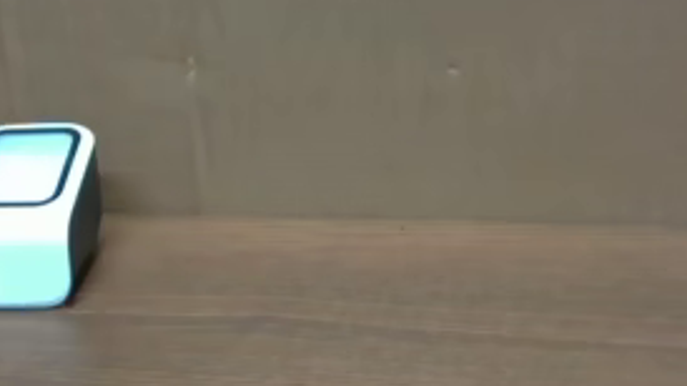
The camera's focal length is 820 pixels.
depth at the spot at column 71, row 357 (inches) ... 17.9
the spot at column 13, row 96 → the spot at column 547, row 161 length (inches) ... 16.1
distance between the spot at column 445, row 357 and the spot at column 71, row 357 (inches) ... 8.4
